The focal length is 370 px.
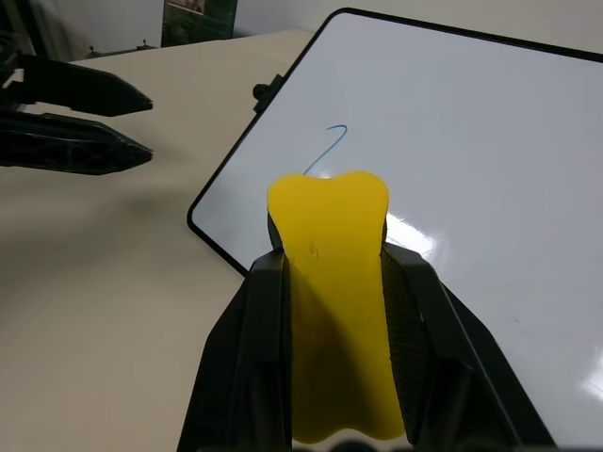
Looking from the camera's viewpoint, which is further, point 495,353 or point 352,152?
point 352,152

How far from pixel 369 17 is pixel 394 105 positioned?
8.0cm

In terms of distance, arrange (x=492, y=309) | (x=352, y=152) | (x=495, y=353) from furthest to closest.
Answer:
(x=352, y=152)
(x=492, y=309)
(x=495, y=353)

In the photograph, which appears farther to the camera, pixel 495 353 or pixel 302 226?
pixel 302 226

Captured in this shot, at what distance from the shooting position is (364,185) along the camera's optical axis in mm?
103

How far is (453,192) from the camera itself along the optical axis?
0.638 feet

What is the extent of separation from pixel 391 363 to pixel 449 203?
0.430 ft

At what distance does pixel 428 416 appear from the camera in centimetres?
6.6

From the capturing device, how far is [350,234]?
0.096 meters

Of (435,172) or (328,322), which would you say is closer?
(328,322)

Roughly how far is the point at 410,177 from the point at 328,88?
9.2cm

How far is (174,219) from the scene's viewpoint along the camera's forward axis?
0.910ft

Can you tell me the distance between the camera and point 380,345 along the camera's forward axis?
86 mm

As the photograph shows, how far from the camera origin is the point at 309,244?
0.094 meters

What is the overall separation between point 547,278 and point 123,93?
265mm

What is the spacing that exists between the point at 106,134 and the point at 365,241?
0.477 feet

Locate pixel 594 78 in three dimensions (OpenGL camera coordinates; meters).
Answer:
(0.149, 0.074, -0.184)

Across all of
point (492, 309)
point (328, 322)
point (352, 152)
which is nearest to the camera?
point (328, 322)

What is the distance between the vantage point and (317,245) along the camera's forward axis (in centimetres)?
9.4

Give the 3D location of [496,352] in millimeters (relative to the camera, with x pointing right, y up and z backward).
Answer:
(34, -22, -63)

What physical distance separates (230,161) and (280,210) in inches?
7.13

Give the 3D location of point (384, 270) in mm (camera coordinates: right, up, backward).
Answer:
(21, -11, -90)

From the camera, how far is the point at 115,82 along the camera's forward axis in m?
0.239
